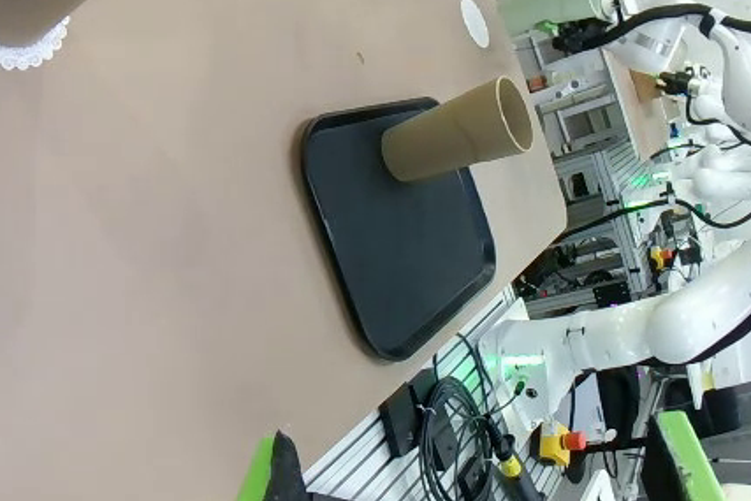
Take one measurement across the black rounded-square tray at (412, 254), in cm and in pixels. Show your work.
Actual size ≈ 26.6 cm
Edge pixels: (363, 109), (440, 328)
Size in the image = √((440 - 363)² + (328 - 109)²) = 232 px
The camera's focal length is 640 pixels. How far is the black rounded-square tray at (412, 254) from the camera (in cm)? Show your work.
Distance from the camera = focal length · actual size / size in the image = 640 · 26.6 / 232 = 73.4 cm
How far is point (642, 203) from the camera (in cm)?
244.8
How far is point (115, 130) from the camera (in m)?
0.43
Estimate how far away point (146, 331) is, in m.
0.42
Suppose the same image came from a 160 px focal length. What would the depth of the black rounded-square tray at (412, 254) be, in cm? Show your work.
Distance from the camera = focal length · actual size / size in the image = 160 · 26.6 / 232 = 18.3 cm
